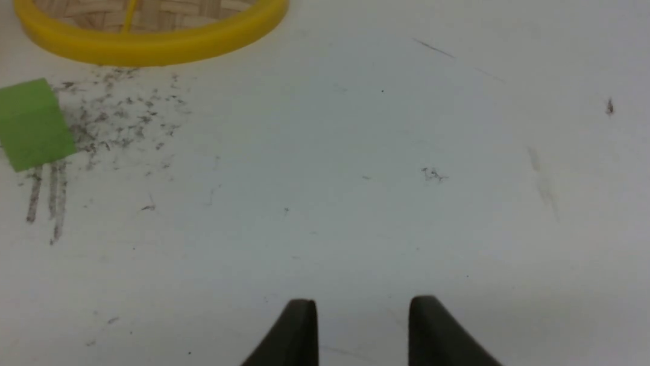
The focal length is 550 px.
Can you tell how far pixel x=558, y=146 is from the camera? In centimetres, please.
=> 34.1 cm
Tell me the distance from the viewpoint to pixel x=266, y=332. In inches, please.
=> 9.5 in
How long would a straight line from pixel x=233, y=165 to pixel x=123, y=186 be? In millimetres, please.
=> 61 mm
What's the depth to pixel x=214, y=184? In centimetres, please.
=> 31.0 cm
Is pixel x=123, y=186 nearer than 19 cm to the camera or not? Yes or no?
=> no
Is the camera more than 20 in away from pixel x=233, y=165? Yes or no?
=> no
